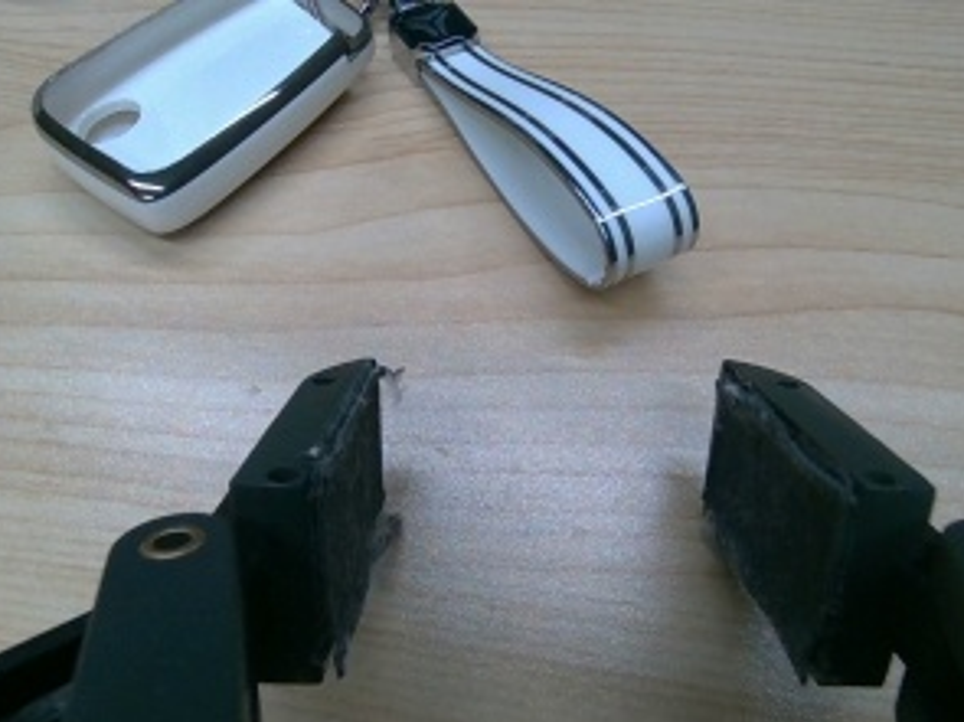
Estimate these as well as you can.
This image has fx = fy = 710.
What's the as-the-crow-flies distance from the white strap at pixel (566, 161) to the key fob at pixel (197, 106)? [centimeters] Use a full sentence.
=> The straight-line distance between the white strap and the key fob is 7.0 cm.
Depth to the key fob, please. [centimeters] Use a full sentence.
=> Looking through the camera, the key fob is about 13.2 cm away.
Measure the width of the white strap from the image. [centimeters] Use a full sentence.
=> A gripper closing on the white strap needs an opening of about 2.4 cm.
